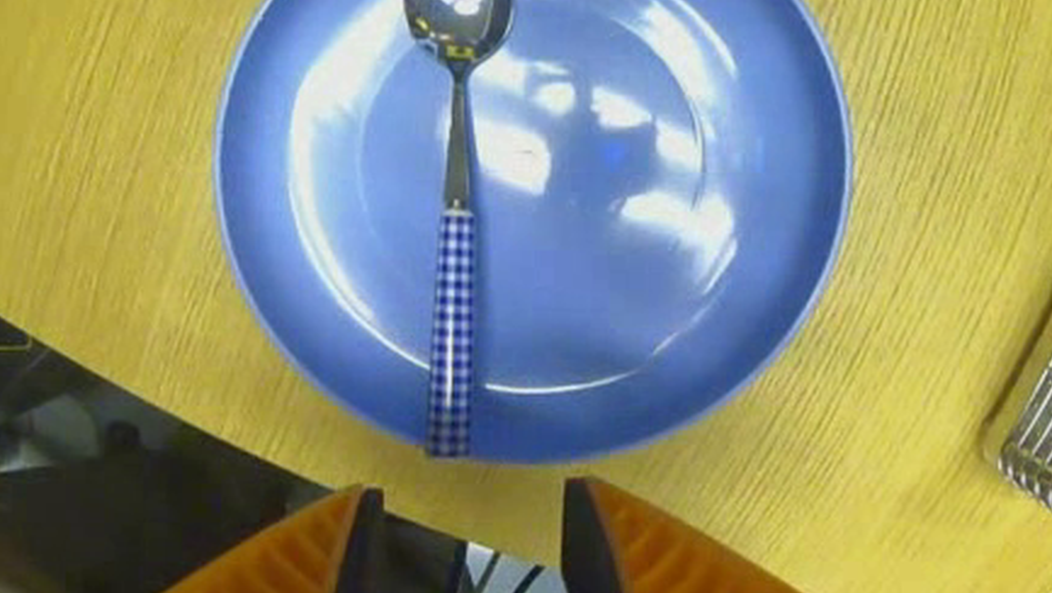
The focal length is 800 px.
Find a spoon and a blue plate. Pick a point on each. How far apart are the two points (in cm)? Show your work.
Spoon: pixel (455, 190), depth: about 25.1 cm
Blue plate: pixel (674, 227), depth: about 25.3 cm
Gap in the image plane: about 7.2 cm
Depth gap = 25.3 - 25.1 = 0.2 cm
Distance = sqrt(gap in the image plane^2 + depth gap^2) = sqrt(7.2^2 + 0.2^2) = 7.2 cm
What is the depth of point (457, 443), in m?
0.229
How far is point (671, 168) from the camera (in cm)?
25.4
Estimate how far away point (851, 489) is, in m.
0.252
